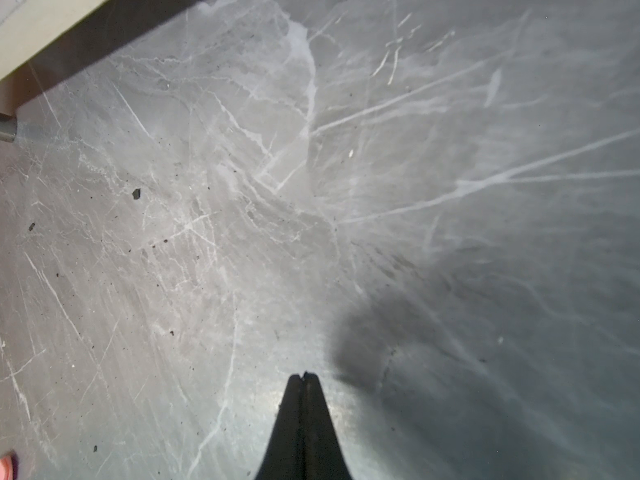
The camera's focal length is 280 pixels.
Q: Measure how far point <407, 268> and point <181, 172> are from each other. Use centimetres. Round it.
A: 13 cm
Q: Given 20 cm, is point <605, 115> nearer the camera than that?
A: yes
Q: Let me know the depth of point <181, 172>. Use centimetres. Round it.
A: 15 cm
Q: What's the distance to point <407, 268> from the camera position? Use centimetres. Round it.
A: 10 cm
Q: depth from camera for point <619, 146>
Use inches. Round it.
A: 3 in
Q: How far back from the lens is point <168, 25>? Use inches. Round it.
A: 6 in
